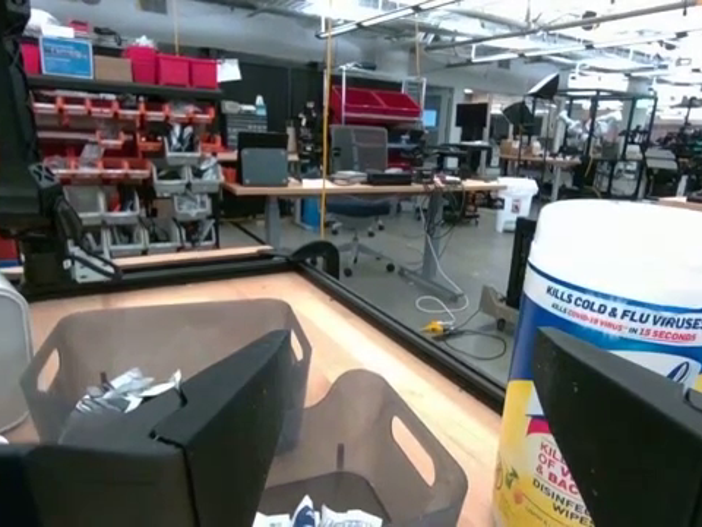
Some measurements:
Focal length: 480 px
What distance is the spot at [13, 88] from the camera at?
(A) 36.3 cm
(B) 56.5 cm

B

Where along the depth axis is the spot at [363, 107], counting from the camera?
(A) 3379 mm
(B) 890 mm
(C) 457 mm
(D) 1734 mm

A

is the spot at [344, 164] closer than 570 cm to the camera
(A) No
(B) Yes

B

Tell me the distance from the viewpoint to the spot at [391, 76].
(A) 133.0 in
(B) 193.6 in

B

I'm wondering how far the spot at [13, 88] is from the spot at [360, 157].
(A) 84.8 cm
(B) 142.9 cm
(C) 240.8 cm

C

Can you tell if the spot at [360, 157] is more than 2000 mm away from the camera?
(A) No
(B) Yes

B

